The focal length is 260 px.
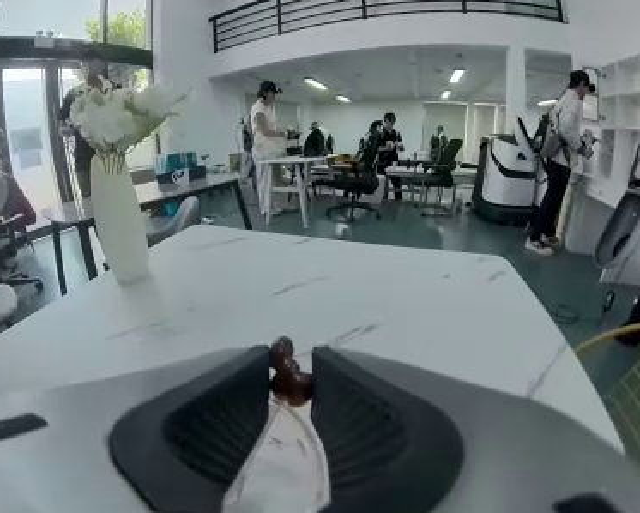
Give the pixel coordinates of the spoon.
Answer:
(289, 374)

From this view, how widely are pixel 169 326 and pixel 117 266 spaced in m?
0.16

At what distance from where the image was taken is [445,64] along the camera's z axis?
3442 mm

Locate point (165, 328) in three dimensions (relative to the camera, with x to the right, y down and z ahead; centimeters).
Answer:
(-19.0, 9.5, 28.8)

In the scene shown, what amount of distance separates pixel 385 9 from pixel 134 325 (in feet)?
15.04

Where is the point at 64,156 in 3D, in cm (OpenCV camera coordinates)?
(-339.8, -125.1, 233.5)

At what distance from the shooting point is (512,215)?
2.66 m

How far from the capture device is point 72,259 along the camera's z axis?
207.9 centimetres

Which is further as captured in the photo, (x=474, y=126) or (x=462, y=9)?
(x=474, y=126)

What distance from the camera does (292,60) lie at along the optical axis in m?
3.54

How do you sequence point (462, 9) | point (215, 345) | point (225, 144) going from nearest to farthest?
point (215, 345)
point (462, 9)
point (225, 144)

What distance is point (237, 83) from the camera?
473.3cm

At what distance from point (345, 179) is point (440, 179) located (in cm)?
117.6

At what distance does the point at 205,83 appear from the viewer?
3994mm

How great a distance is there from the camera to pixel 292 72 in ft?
13.87

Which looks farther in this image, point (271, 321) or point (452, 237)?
point (452, 237)

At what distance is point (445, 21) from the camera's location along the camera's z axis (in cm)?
250.1

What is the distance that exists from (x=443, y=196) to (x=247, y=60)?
409.5 centimetres
